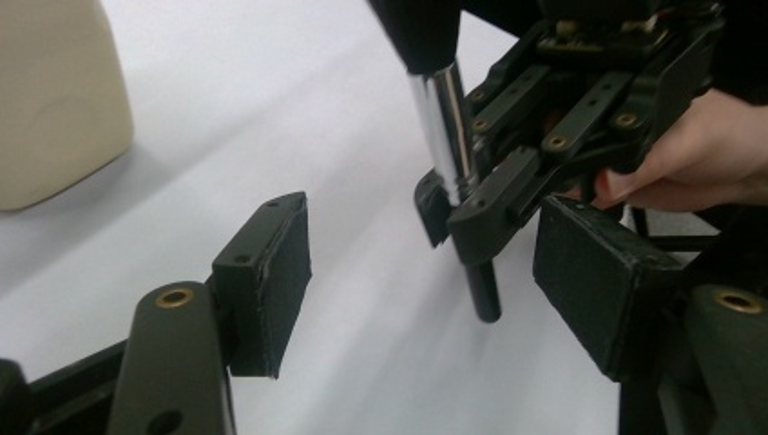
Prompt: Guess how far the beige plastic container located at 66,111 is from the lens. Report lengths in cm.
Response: roughly 17.2 centimeters

